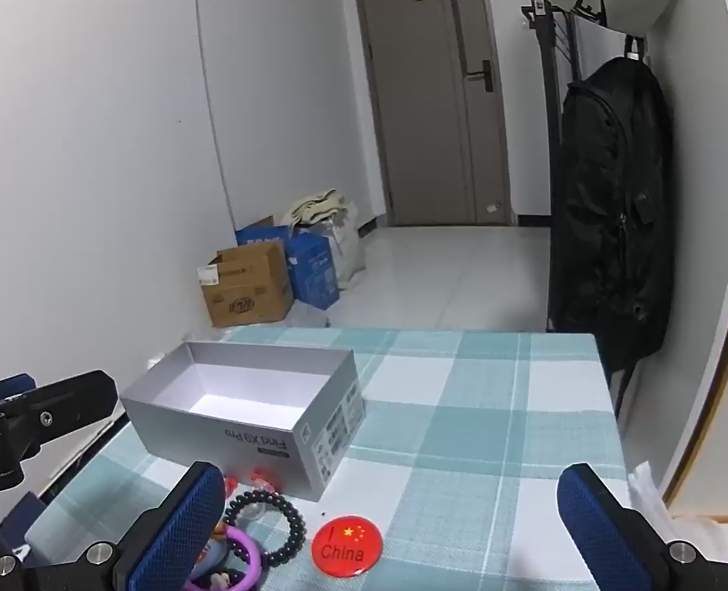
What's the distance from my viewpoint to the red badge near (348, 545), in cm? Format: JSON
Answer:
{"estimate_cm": 19.4}
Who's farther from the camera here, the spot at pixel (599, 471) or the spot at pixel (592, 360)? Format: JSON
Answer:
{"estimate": "spot at pixel (592, 360)"}
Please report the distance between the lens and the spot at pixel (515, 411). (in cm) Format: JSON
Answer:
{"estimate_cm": 28.7}
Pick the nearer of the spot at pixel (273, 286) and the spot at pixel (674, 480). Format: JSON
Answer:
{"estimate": "spot at pixel (674, 480)"}
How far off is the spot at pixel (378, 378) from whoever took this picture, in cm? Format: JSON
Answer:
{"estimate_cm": 36.5}
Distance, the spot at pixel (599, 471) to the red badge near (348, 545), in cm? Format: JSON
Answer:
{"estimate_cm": 16.6}
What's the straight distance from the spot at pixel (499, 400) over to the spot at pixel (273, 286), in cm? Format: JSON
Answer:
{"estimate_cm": 100.7}
